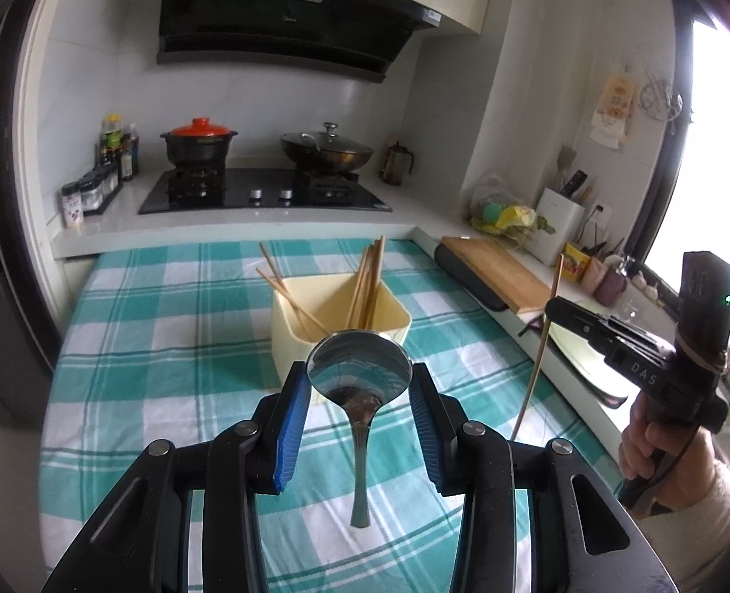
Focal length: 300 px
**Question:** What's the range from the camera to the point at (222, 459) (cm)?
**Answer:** About 6.3 centimetres from the camera.

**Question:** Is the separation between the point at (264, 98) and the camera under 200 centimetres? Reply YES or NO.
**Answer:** YES

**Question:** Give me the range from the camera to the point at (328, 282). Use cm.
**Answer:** The depth is 44.1 centimetres.

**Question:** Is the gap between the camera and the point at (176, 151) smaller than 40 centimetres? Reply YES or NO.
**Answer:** NO

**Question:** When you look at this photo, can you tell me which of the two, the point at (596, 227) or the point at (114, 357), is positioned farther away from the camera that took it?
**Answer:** The point at (596, 227) is more distant.

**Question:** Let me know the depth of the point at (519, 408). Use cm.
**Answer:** It's 45.9 centimetres away.

